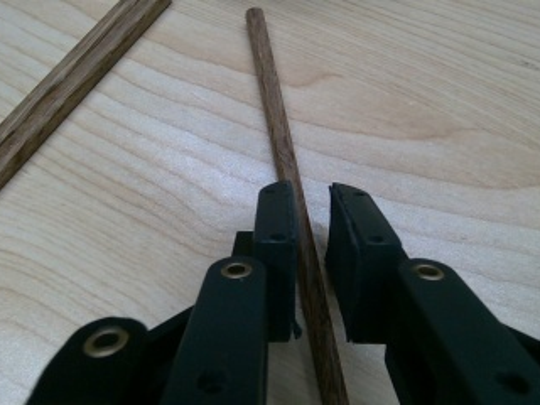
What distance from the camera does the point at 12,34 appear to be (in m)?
0.146

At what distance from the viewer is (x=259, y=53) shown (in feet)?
0.463

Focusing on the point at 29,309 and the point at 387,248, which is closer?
the point at 387,248

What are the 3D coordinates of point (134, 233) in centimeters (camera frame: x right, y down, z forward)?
(-4.2, 1.0, 11.4)

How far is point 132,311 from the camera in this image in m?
0.104

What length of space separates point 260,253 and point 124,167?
7.2 cm

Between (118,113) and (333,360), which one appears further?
(118,113)

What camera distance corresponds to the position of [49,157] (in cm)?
12.4

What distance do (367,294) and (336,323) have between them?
25 mm

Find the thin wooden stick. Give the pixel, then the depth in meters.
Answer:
(287, 166), 0.121 meters

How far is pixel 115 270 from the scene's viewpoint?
109 millimetres

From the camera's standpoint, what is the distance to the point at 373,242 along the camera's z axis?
72 mm

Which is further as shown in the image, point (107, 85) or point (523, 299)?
point (107, 85)

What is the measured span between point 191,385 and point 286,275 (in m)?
0.031

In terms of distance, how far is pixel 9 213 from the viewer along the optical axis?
11.6cm

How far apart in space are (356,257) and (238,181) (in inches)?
2.30

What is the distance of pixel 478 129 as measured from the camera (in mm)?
132

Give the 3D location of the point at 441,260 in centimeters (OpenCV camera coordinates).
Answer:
(5.3, 1.8, 11.1)
